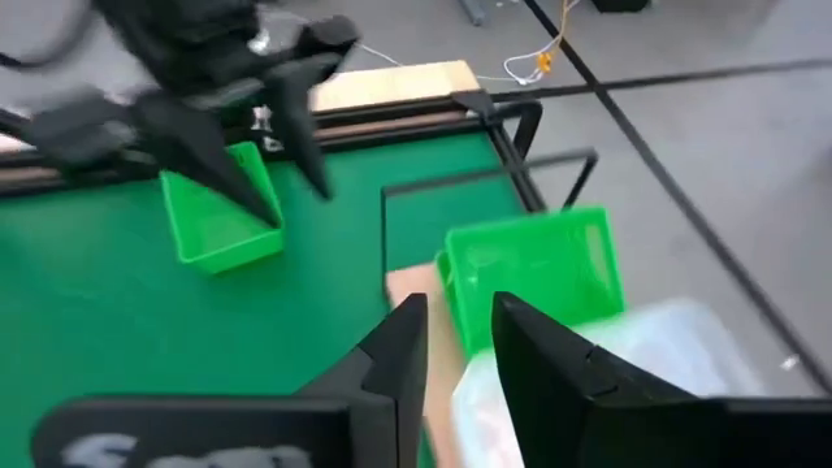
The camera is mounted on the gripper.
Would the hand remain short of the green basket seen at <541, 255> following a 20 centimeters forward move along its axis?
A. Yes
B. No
A. Yes
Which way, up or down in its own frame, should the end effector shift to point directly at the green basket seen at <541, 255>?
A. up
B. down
B. down
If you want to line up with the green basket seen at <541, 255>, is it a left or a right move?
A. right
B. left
A. right
